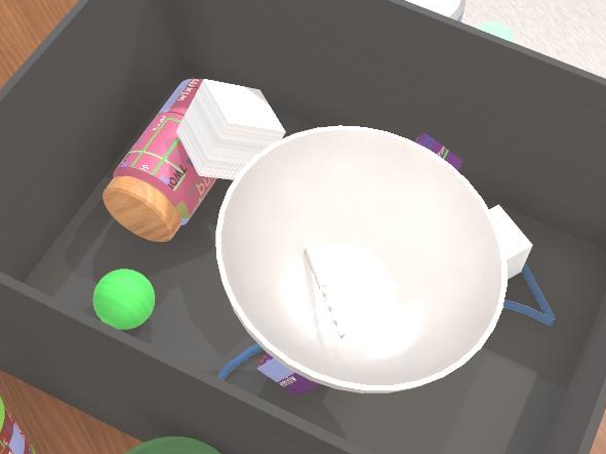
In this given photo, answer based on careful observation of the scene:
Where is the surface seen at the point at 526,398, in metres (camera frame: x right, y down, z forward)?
(0.158, 0.121, 0.685)

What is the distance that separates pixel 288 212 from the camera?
0.61m

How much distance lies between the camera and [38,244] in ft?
2.37

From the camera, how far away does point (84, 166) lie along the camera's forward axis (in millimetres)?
739

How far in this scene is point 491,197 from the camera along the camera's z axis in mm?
769

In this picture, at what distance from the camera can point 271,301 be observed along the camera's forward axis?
591 mm

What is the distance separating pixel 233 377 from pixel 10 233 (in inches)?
7.20

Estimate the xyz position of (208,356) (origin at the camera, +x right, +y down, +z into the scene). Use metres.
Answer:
(-0.067, 0.092, 0.697)

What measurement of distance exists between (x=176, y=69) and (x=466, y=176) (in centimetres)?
25.6

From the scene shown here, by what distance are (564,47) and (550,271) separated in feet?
3.63

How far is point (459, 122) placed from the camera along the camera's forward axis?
717 mm

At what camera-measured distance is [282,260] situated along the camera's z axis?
0.61 meters

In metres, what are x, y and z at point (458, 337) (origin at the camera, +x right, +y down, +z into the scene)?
(0.092, 0.065, 0.570)

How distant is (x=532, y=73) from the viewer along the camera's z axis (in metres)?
0.64

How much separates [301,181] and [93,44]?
0.18 metres

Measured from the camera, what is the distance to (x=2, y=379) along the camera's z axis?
2.255ft

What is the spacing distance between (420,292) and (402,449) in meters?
0.12
